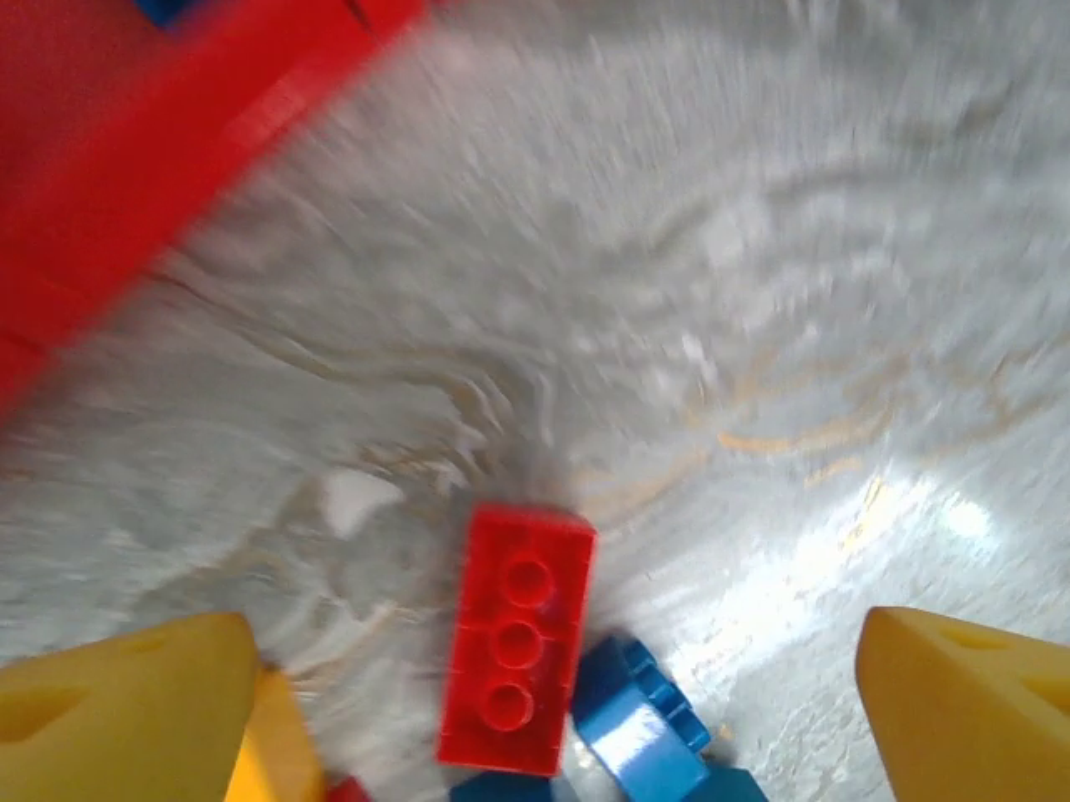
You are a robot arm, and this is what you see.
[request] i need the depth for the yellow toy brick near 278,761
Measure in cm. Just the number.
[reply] 16.1
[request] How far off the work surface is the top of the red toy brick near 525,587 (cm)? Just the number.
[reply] 2.5
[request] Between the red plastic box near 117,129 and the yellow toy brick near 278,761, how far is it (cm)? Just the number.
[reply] 14.9
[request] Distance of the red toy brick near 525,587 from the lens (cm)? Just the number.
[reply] 16.4
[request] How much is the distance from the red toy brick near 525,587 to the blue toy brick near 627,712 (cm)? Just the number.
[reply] 3.8
